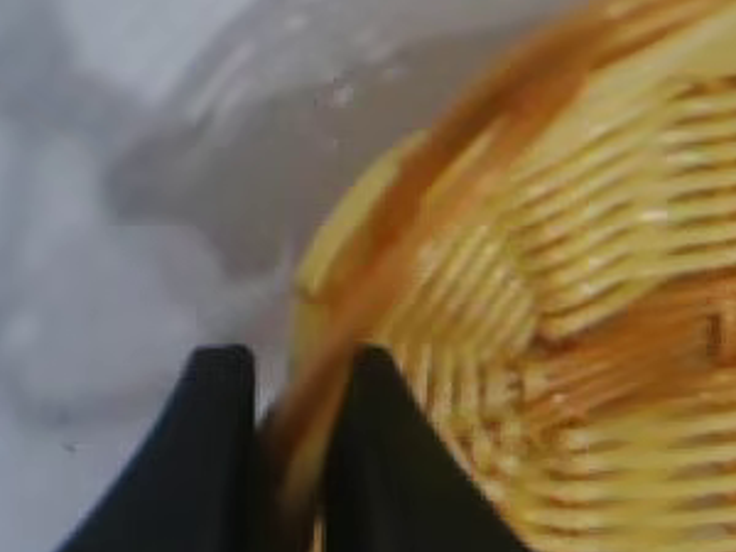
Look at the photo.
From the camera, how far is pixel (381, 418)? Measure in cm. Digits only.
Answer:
10.5
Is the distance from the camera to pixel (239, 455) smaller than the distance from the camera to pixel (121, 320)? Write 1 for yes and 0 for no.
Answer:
1
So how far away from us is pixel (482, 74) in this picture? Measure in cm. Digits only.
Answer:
15.7
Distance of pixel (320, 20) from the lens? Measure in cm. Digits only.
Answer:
15.1
